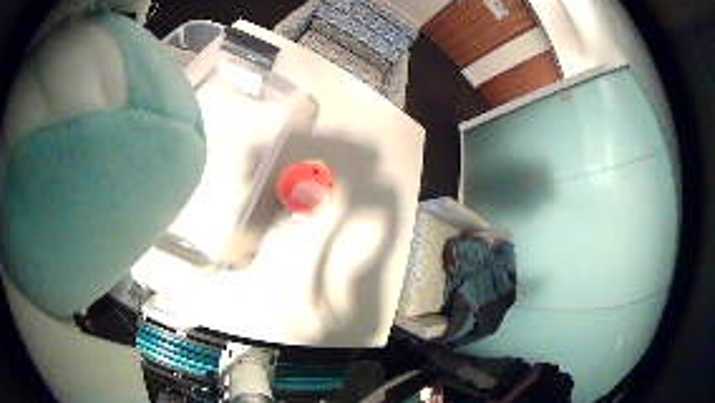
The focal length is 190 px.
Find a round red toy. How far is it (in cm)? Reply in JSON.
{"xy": [305, 182], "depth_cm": 34.9}
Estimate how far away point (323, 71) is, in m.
0.535
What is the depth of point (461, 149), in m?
2.343
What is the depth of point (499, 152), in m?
1.777
